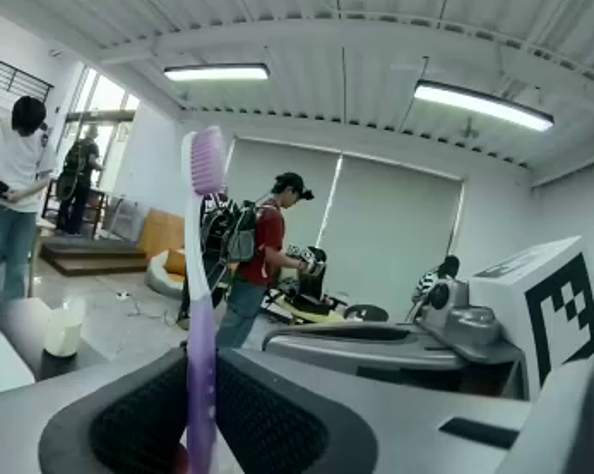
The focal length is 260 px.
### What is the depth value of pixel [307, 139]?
about 388.9 centimetres

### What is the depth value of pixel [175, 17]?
about 180.5 centimetres

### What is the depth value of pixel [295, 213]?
about 404.1 centimetres

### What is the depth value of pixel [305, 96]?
about 318.1 centimetres

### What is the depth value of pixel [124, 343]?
about 171.4 centimetres

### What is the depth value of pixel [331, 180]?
about 401.6 centimetres

